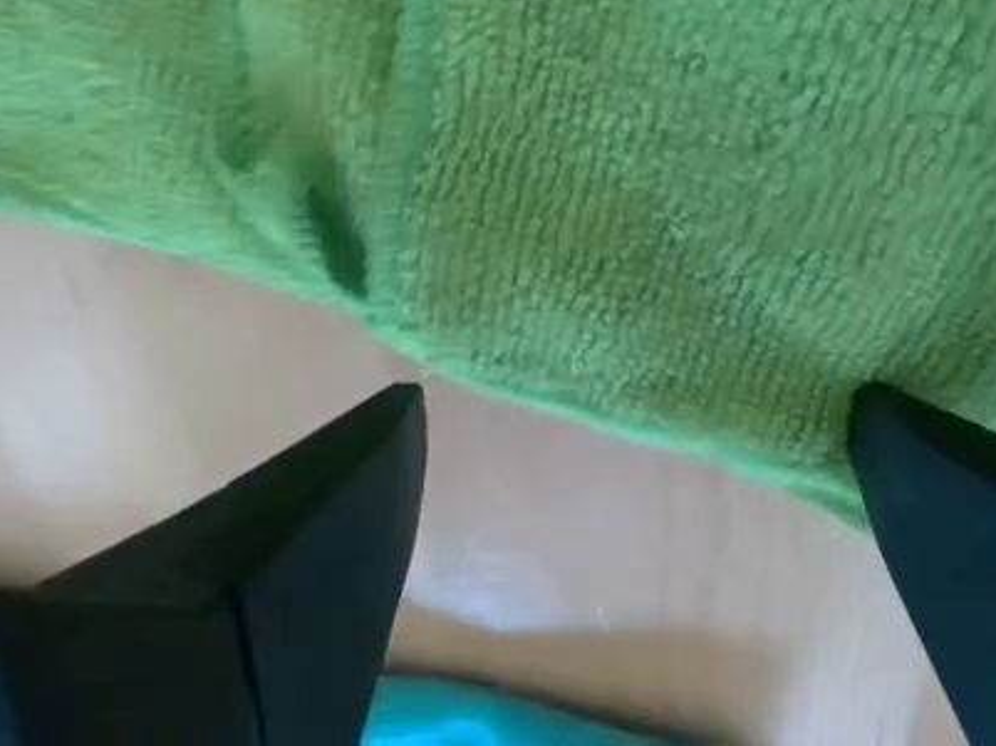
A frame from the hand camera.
**Lateral offset, tool tip to the bright green towel at (724, 135), in centimeters? Tell me briefly.**
1.0 cm right, approximately.

**My hand camera: how far up or down to the bright green towel at (724, 135) from my aim, in centimeters? Tell me briefly.**
Target offset 4.1 cm up.

